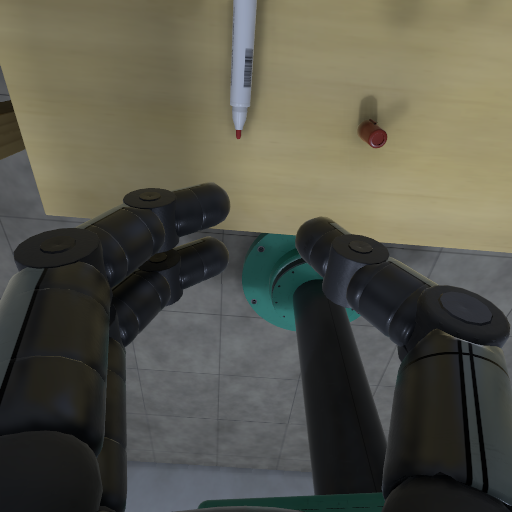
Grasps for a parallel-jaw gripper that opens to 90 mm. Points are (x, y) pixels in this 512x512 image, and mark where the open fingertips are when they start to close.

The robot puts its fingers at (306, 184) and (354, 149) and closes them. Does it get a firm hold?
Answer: No

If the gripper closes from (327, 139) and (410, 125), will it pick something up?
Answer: Yes

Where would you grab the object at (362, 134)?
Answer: [[352, 150], [386, 109]]

